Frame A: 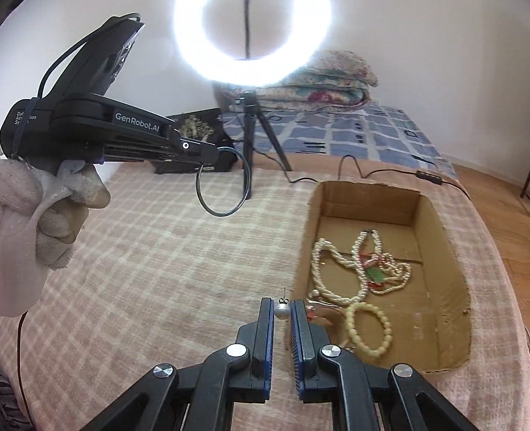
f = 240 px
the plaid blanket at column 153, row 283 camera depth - 29 centimetres.
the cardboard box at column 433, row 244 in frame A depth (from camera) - 25 centimetres.
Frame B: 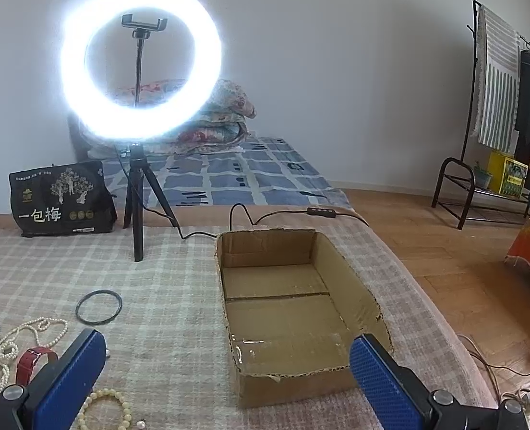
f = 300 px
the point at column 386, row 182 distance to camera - 198 centimetres.
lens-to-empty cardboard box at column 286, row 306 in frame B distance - 39 centimetres.
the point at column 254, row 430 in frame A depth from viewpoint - 14 centimetres.
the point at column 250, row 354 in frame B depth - 31 centimetres.
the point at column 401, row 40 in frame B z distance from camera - 155 centimetres.
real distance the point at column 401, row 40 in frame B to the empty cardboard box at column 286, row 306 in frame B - 196 centimetres.
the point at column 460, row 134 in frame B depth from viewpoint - 188 centimetres.
